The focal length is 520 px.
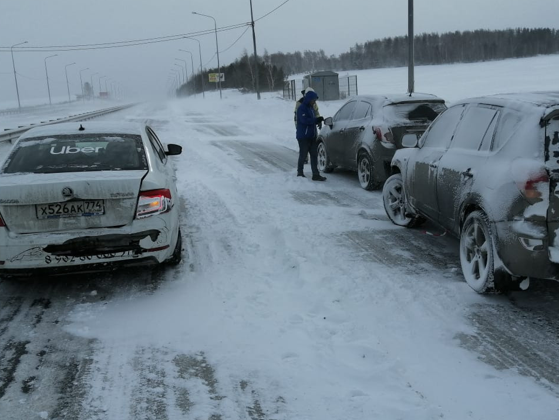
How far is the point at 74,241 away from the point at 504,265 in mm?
3460

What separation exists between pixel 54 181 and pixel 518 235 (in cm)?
374

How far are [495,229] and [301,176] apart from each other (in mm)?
6597

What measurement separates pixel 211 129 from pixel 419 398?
22.0 m

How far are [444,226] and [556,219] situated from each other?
1630 mm

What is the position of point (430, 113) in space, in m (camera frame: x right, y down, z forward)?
(2.61, -1.66, 8.96)

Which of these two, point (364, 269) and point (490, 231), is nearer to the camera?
point (490, 231)

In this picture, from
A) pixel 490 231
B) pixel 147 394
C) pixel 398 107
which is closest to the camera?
pixel 147 394

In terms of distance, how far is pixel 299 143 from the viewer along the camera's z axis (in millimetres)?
10222

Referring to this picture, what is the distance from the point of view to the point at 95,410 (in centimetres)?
303

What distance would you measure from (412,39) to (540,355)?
487 inches

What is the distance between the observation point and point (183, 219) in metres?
7.39

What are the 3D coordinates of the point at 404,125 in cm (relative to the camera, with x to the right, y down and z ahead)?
(210, -141, 869)

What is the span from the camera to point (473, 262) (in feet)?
14.7

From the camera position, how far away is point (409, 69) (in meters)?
14.6

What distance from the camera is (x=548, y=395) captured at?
9.79 ft

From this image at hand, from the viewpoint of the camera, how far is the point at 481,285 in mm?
4295

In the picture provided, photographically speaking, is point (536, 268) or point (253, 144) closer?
point (536, 268)

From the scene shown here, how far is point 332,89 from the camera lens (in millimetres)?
38724

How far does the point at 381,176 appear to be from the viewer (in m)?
8.74

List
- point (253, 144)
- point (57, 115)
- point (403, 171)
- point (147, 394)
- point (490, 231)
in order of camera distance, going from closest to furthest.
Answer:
point (147, 394), point (490, 231), point (403, 171), point (253, 144), point (57, 115)

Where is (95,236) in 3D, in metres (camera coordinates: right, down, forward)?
(-1.55, 0.22, 4.45)
